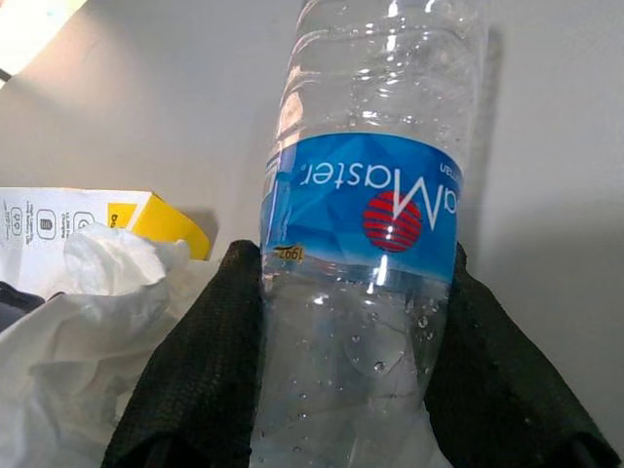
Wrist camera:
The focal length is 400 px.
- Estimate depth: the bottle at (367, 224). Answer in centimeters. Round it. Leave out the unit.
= 7
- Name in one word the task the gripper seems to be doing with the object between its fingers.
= Grasping
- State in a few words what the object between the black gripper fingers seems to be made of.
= Clear plastic
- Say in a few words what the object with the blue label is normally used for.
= Holding drinking water
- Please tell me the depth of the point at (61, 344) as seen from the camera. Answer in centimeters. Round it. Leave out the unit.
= 8
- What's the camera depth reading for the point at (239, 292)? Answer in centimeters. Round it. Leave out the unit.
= 7
